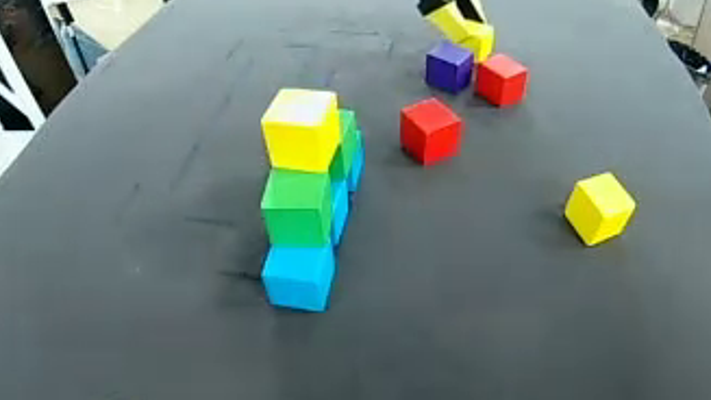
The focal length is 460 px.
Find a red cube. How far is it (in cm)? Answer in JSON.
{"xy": [429, 122], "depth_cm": 29.1}
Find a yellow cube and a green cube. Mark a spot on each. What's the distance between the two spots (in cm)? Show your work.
Yellow cube: at (596, 209), depth ≈ 23.5 cm
Green cube: at (298, 198), depth ≈ 21.9 cm
Difference across the image ≈ 17.5 cm
Depth difference = 23.5 − 21.9 = 1.6 cm
Straight-line distance = √(difference across the image² + depth difference²) = √(17.5² + 1.6²) = 17.6 cm
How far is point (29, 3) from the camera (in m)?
1.464
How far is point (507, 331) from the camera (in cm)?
22.9
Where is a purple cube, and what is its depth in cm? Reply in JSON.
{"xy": [448, 59], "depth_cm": 33.6}
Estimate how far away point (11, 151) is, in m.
1.434
